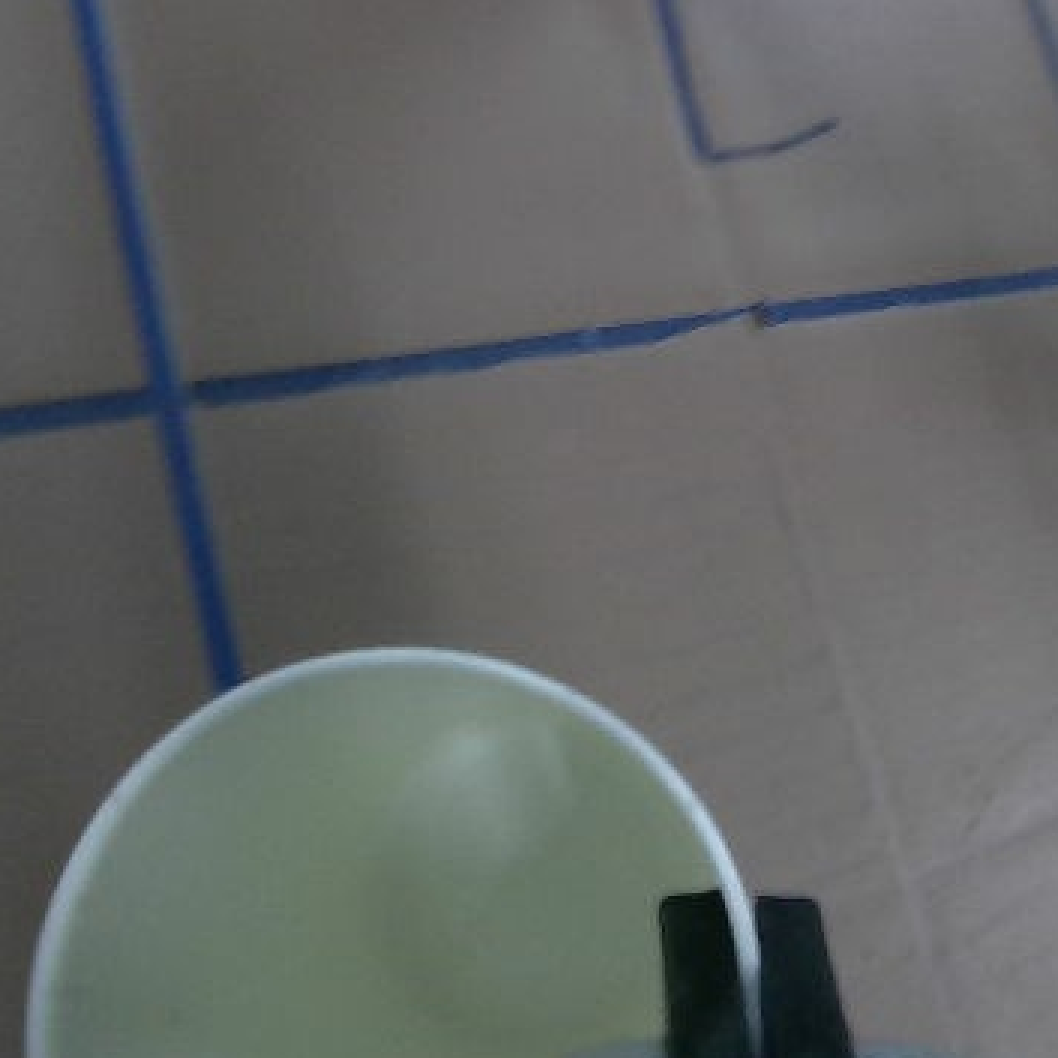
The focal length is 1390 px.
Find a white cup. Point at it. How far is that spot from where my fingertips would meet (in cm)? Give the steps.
Where the fingertips would meet: at (759, 980), depth ≈ 16.0 cm
White cup: at (376, 888), depth ≈ 21.3 cm
Forward = object depth − fingertip depth = 21.3 − 16.0 = 5.3 cm
Right of the fingertips ≈ -5.5 cm
Down from the fingertips ≈ 0.5 cm
Distance = √(forward² + right² + down²) = √(5.3² + (-5.5)² + 0.5²) = 7.7 cm
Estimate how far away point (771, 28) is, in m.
0.659
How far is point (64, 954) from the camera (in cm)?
17.2
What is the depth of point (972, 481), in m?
0.638
